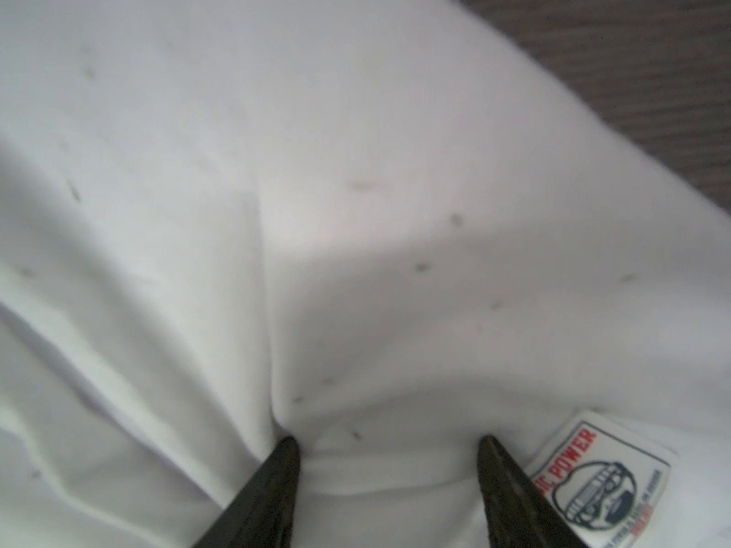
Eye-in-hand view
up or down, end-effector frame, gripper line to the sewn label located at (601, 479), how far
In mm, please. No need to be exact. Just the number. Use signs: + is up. -5
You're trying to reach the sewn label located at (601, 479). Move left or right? right
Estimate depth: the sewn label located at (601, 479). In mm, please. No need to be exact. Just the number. 92
